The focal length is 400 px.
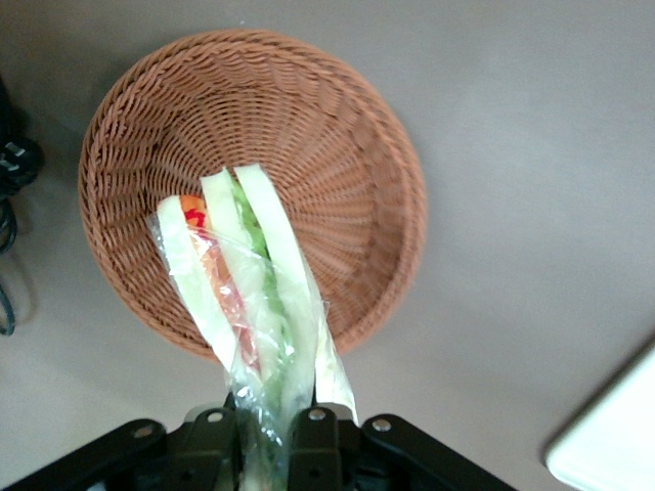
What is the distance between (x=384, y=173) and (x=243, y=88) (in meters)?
0.139

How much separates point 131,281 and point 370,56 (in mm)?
295

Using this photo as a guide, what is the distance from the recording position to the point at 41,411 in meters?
0.498

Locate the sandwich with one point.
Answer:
(246, 286)

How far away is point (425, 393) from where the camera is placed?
450 mm

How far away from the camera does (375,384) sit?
45.0 cm

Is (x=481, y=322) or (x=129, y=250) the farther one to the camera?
(x=481, y=322)

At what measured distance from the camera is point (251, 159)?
1.158 feet

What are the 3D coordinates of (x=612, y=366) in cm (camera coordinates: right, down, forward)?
(30.3, 12.5, 42.4)

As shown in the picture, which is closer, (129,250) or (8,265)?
(129,250)

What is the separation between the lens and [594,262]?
1.254 feet

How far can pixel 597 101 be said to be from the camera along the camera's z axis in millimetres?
332

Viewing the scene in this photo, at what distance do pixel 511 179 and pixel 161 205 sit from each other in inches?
12.26

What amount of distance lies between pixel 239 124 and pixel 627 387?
479 millimetres

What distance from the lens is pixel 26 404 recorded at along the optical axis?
495mm

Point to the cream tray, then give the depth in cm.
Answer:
(615, 435), 44.8 cm

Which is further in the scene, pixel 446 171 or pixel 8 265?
pixel 8 265

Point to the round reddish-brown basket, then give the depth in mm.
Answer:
(338, 133), 342 mm

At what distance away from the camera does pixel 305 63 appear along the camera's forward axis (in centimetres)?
28.5

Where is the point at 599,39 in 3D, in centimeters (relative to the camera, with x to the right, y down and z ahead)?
(21.5, -16.9, 31.6)
